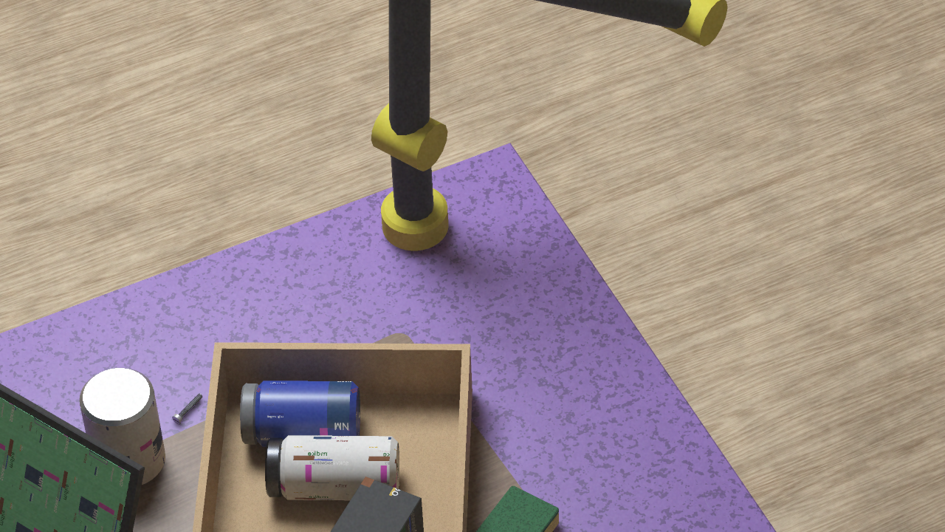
| the bolt located at column 186, row 409 distance from lens | 298 cm |
| distance from the bolt located at column 186, row 409 to the can located at column 125, row 417 | 14 cm |
| farther item, the can located at column 125, row 417 vs the spot at pixel column 132, row 207 | the spot at pixel column 132, row 207 |
| the jar located at column 298, row 410 camera range | 290 cm |
| front-most of the spot at pixel column 837, row 125, the spot at pixel column 322, row 364 | the spot at pixel column 322, row 364 |
| the spot at pixel column 837, row 125 to the jar located at column 298, row 410 dist | 147 cm |
| Euclidean distance the spot at pixel column 132, row 207 to the spot at pixel column 255, row 421 | 122 cm |
